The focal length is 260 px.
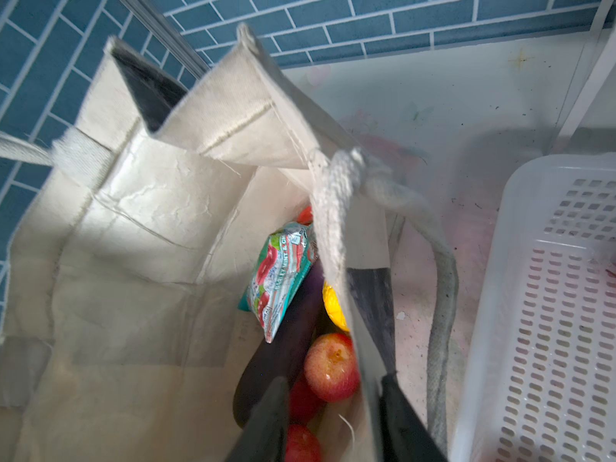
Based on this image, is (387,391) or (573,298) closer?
(387,391)

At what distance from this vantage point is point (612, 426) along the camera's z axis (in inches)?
8.21

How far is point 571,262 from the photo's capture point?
0.257 meters

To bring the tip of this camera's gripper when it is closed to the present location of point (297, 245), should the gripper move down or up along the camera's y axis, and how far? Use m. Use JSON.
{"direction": "up", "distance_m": 0.040}

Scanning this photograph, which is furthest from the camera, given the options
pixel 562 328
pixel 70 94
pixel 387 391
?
pixel 70 94

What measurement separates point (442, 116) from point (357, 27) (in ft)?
0.758

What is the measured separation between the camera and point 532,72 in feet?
1.122

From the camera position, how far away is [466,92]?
376 millimetres

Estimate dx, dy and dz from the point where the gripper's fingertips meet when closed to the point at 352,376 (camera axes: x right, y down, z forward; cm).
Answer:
(3.5, 7.2, 14.2)

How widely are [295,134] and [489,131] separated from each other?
369mm

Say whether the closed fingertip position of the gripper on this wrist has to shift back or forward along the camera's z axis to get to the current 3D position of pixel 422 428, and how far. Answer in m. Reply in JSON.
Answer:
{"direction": "back", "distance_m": 0.030}

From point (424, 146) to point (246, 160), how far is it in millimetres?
319

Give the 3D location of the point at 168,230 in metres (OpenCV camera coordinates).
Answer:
(-0.131, 0.001, 0.258)

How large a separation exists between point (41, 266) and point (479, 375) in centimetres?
35.2

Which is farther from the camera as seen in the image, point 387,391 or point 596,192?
point 596,192

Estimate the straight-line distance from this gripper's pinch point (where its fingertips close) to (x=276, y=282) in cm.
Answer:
16.1

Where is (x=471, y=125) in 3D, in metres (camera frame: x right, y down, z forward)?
(0.236, -0.141, 0.360)

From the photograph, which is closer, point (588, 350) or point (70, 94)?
point (588, 350)

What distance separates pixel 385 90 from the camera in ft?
1.460

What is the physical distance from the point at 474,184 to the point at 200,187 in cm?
33.2

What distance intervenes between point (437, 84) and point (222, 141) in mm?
399

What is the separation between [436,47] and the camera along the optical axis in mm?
438

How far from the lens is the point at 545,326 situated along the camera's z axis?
25.3 cm

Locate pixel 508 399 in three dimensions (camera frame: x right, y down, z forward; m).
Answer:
(0.211, 0.165, 0.249)

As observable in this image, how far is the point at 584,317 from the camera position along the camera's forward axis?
24.0cm

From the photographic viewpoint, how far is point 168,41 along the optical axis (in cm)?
64.7

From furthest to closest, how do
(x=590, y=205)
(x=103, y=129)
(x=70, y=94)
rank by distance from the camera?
(x=70, y=94)
(x=590, y=205)
(x=103, y=129)
